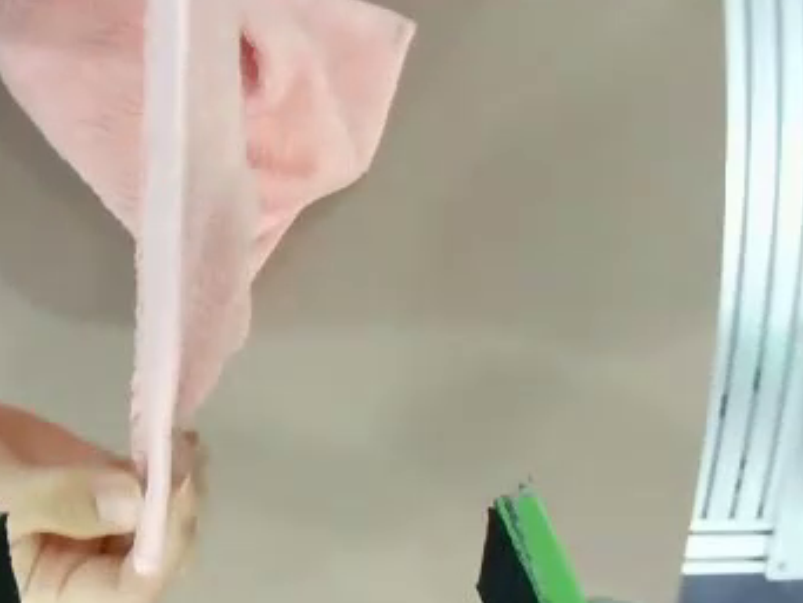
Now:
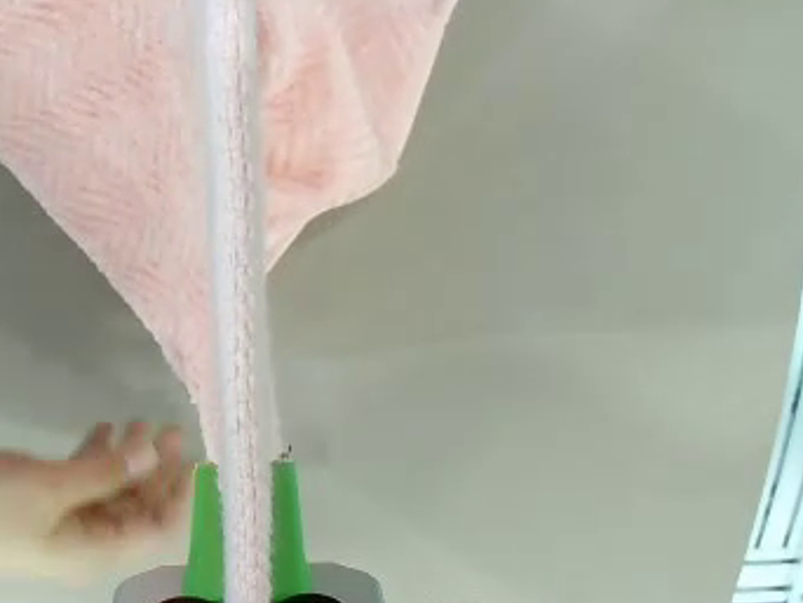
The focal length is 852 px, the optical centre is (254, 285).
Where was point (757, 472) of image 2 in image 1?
[696, 421]
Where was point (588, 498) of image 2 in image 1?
[545, 441]
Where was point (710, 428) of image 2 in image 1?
[648, 379]
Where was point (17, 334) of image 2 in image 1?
[74, 303]
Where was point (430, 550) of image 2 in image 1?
[412, 487]
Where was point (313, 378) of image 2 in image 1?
[310, 335]
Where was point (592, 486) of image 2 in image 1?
[548, 431]
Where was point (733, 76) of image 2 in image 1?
[645, 79]
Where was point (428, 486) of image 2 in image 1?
[408, 429]
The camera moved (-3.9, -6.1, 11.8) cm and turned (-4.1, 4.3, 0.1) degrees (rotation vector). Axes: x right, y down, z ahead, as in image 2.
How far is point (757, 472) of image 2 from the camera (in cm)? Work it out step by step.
Match in image 1: (696, 421)
Lens distortion: too large to triangulate
Estimated depth ≈ 46.1 cm
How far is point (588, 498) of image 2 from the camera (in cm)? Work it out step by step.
Match in image 1: (545, 441)
Lens distortion: too large to triangulate
Estimated depth ≈ 48.1 cm
